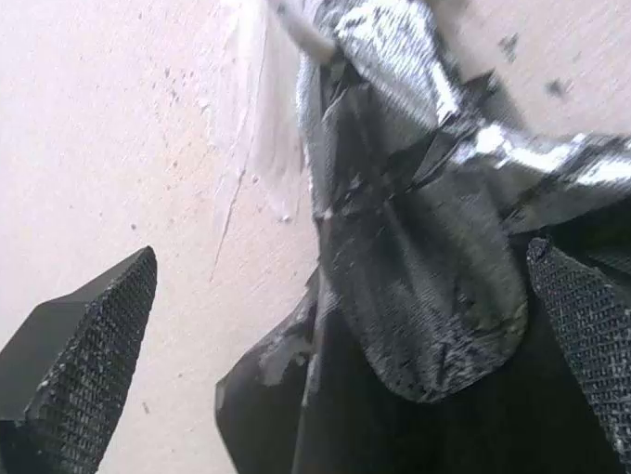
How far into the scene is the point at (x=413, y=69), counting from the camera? approx. 5.1 in
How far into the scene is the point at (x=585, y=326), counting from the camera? approx. 4.0 in
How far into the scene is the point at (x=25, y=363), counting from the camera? approx. 3.2 in
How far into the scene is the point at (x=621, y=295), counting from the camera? approx. 3.6 in
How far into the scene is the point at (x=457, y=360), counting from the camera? approx. 5.6 in
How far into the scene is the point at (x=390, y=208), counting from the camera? approx. 5.5 in
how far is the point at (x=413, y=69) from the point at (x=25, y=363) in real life approx. 4.3 in
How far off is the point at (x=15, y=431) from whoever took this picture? approx. 2.8 in
